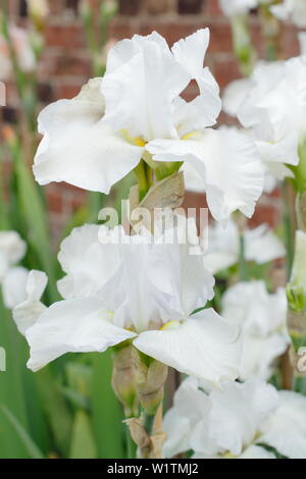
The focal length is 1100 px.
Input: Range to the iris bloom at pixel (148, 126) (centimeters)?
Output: The iris bloom at pixel (148, 126) sits about 63.3 centimeters away.
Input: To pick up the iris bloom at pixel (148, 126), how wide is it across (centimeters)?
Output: Close to 11.9 centimeters.
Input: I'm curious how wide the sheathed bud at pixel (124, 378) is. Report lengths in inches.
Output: 0.6 inches wide.
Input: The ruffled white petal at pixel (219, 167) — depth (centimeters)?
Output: Its depth is about 59.5 centimeters.
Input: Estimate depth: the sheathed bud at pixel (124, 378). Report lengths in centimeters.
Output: About 65.2 centimeters.
